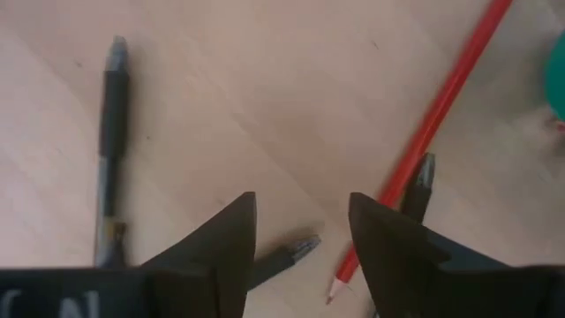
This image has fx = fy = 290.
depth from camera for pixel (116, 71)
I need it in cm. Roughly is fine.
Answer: 13
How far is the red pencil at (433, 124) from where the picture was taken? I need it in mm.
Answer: 139
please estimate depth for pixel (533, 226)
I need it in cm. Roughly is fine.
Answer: 15
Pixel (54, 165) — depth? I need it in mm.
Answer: 148
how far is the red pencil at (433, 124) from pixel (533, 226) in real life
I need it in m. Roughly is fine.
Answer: 0.08
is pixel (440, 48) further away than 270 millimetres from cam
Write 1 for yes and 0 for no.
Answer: 0
